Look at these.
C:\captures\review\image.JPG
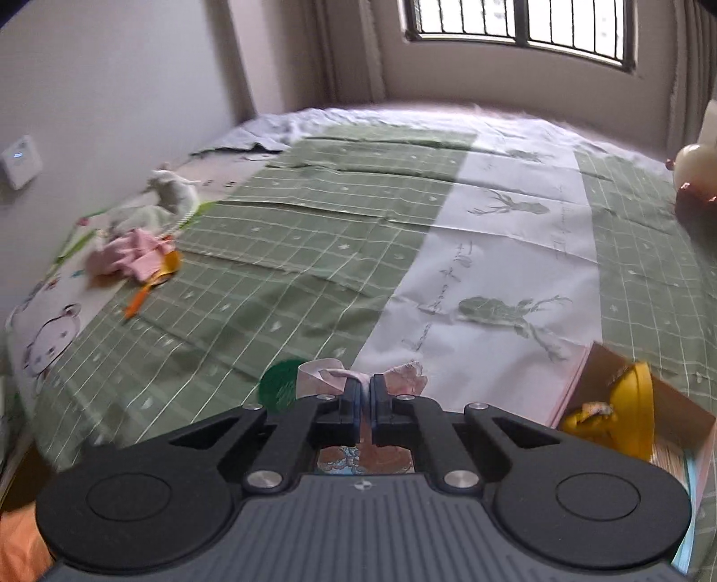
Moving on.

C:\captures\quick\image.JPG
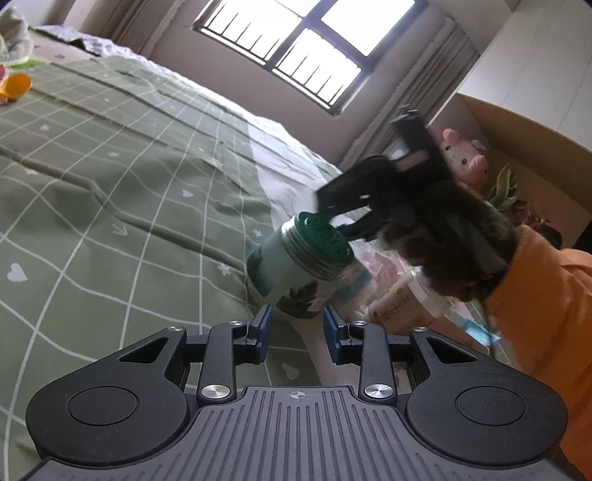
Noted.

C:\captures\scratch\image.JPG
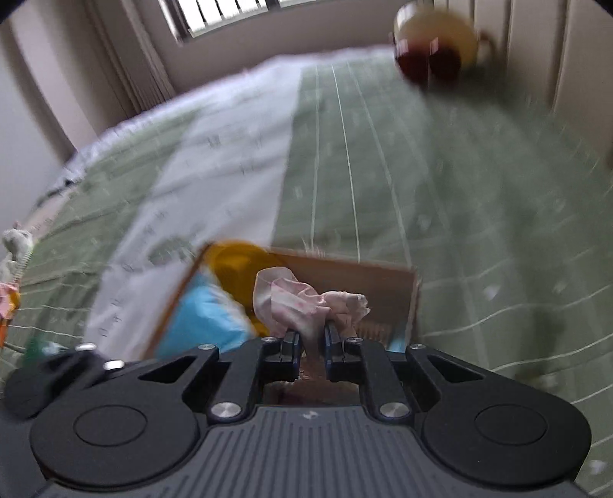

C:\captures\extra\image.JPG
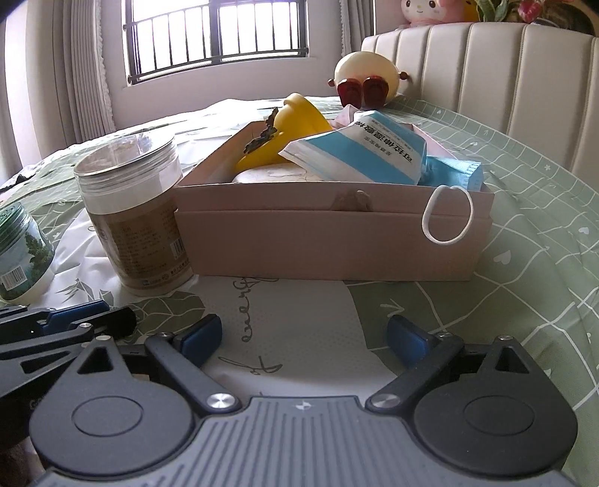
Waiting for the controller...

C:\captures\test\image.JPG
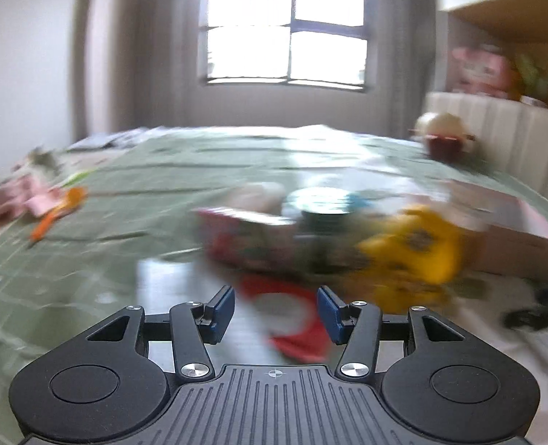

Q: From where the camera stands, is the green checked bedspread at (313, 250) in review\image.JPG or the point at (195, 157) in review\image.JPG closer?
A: green checked bedspread at (313, 250) in review\image.JPG
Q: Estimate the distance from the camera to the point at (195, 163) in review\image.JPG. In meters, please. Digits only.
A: 1.042
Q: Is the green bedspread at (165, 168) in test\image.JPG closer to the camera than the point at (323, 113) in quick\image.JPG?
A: yes
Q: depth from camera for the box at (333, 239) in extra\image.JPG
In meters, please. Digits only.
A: 0.160
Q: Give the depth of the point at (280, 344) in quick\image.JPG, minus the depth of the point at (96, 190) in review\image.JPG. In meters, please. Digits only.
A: -0.743
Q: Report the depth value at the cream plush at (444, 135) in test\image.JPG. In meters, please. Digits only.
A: 0.881
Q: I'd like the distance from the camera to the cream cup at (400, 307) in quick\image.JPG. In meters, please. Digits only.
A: 0.308
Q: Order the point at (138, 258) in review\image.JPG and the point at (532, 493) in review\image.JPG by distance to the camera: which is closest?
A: point at (532, 493) in review\image.JPG
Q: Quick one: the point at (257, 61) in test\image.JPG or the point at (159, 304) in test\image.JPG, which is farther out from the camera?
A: point at (257, 61) in test\image.JPG
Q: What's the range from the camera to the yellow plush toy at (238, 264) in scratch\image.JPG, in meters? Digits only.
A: 0.208
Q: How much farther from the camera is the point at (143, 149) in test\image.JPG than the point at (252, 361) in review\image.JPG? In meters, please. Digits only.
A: 0.401
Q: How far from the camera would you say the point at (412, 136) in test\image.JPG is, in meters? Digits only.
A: 1.967
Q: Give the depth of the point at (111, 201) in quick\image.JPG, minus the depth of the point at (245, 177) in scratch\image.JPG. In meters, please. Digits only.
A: -0.238
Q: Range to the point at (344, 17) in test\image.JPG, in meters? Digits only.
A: 1.764
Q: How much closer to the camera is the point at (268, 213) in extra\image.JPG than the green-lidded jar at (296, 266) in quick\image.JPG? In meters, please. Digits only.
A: 0.067
